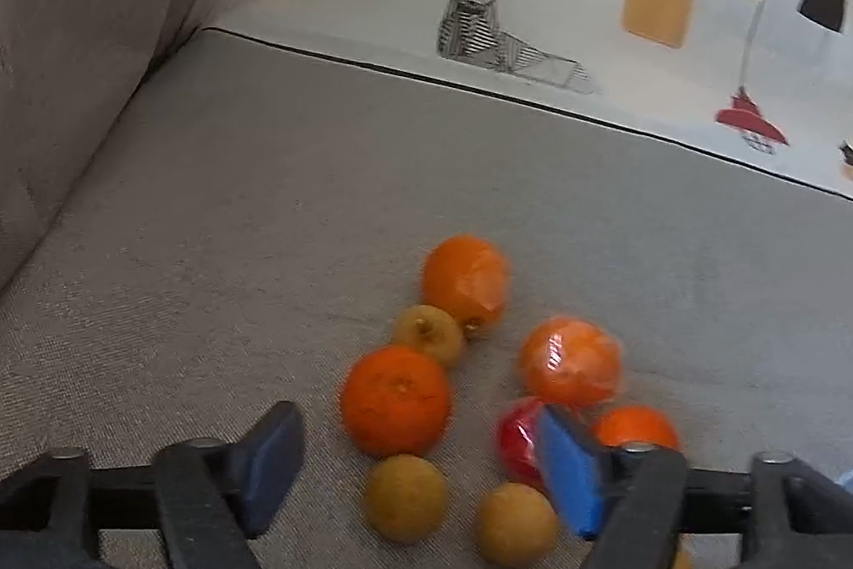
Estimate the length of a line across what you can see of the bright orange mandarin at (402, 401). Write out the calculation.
True span ≈ 3.6 cm
Edges: (340, 401), (450, 401)
Apparent span = 450 - 340 = 110 px
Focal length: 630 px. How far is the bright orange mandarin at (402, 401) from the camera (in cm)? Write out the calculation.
Depth = focal length × true span / apparent span = 630 × 3.6 / 110 = 20.6 cm
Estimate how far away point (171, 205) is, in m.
0.256
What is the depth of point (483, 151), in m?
0.356
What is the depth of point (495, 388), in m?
0.244
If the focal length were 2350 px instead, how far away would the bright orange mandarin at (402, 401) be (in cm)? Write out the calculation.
Depth = focal length × true span / apparent span = 2350 × 3.6 / 110 = 76.9 cm
